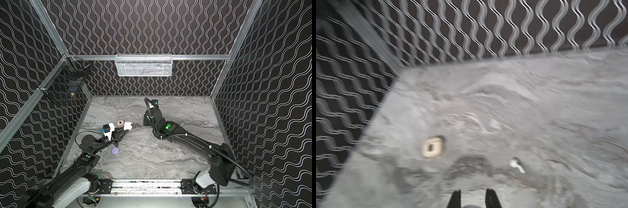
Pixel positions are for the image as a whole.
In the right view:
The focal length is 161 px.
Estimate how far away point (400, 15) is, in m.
0.555
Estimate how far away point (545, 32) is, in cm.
46.7
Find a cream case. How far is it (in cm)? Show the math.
Pixel: (433, 147)
Opposite edges: (422, 148), (444, 145)
Size in pixels = √((444 − 422)² + (148 − 145)²) = 22 px
True size ≈ 6.0 cm
Distance from the camera = focal length × true size / size in pixels = 161 × 6.0 / 22 = 43.9 cm
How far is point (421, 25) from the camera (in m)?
0.565
